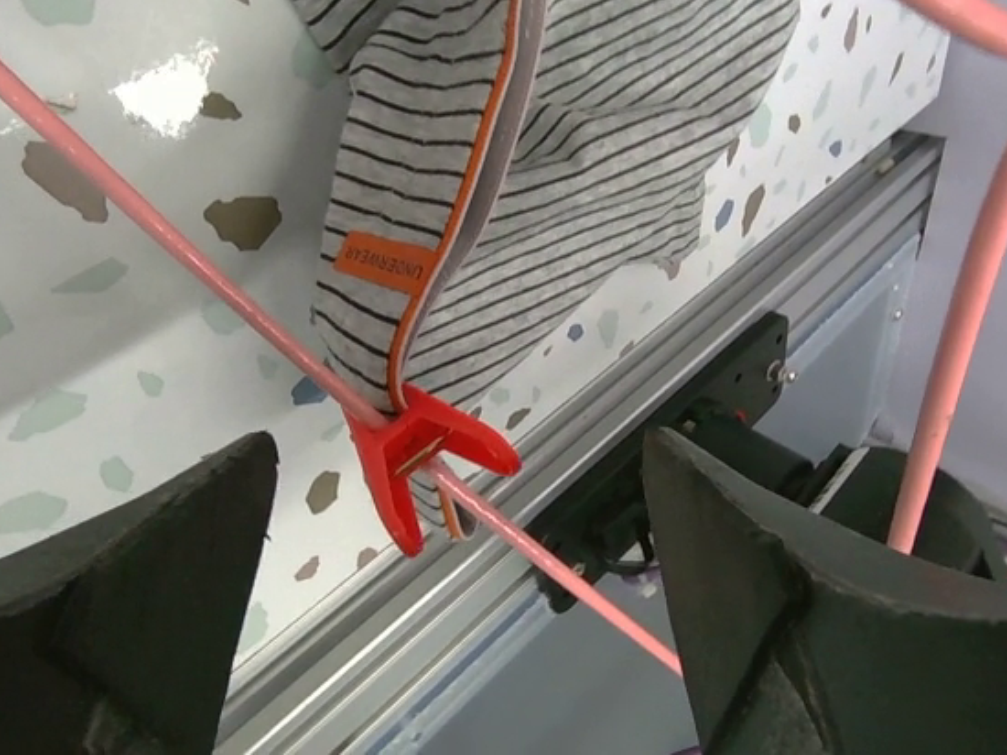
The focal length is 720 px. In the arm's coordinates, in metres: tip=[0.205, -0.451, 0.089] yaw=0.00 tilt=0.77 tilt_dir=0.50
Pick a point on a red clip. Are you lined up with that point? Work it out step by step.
Red clip: pixel (425, 453)
Going straight down, the gripper lands at: (406, 397)
Error right in the picture ≈ 0.002 m
Error up in the picture ≈ -0.013 m
Picture right, in the arm's axes = (cos(yaw), sin(yaw)) = (cos(0.00), sin(0.00)) = (1.000, 0.000)
Picture up, in the arm's axes = (-sin(yaw), cos(yaw)) = (0.000, 1.000)
Move = error right × picture right + error up × picture up = 0.002 × (1.000, 0.000) + (-0.013) × (0.000, 1.000) = (0.002, -0.013) m
Goal = tip + move = (0.205, -0.451) + (0.002, -0.013) = (0.207, -0.464) m
Length of the move = √(0.002² + (-0.013)²) = 0.013 m
Lined up (within 0.02 m)? 0.013 < 0.02, so yes
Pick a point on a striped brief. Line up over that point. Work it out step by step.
Striped brief: pixel (601, 41)
Going straight down, the gripper lands at: (406, 397)
Error right in the picture ≈ 0.101 m
Error up in the picture ≈ 0.065 m
Picture right, in the arm's axes = (cos(yaw), sin(yaw)) = (cos(0.00), sin(0.00)) = (1.000, 0.000)
Picture up, in the arm's axes = (-sin(yaw), cos(yaw)) = (0.000, 1.000)
Move = error right × picture right + error up × picture up = 0.101 × (1.000, 0.000) + 0.065 × (0.000, 1.000) = (0.101, 0.065) m
Goal = tip + move = (0.205, -0.451) + (0.101, 0.065) = (0.306, -0.386) m
Length of the move = √(0.101² + 0.065²) = 0.120 m
Already lined up (within 0.02 m)? 0.120 ≥ 0.02, so no
